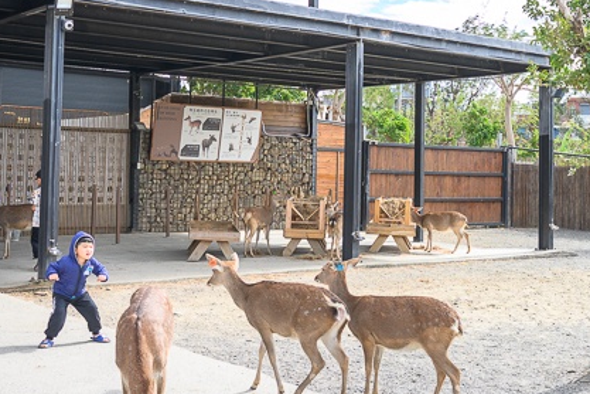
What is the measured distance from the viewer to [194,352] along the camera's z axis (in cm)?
815

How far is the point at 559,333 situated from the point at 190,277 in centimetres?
582

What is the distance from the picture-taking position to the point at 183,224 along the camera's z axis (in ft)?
69.3

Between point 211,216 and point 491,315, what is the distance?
39.3 feet

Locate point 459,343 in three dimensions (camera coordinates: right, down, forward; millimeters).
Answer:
(1566, 1393, 8379)

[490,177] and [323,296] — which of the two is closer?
[323,296]

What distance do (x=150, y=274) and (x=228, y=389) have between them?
668cm

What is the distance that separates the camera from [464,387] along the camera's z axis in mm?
6733

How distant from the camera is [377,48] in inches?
621

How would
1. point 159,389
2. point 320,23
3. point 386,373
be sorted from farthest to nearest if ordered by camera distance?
point 320,23, point 386,373, point 159,389

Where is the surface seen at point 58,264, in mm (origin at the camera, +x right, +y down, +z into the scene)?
(-1961, 555, 7822)

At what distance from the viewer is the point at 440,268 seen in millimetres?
14669

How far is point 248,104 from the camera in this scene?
20.2m

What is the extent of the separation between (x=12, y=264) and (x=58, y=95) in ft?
12.1

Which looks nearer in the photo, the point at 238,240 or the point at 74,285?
the point at 74,285

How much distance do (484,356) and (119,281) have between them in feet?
20.2

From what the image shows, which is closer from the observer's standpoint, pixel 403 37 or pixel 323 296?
pixel 323 296

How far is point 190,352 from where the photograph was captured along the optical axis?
813 centimetres

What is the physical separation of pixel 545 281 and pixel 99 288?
6.40 meters

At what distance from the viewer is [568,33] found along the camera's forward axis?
7.47 m

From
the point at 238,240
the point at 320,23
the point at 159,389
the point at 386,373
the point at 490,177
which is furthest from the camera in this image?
the point at 490,177

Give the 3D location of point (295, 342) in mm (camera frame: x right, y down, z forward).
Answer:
(19, 1399, 8739)

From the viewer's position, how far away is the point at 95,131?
19837 millimetres
